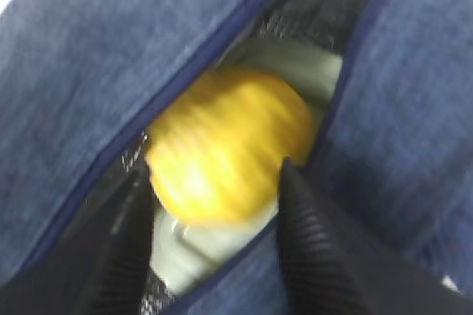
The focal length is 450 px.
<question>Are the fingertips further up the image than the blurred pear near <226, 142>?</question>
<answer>No.</answer>
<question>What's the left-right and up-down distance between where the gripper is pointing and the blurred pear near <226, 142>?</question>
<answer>Right: 0.3cm, then up: 1.5cm.</answer>
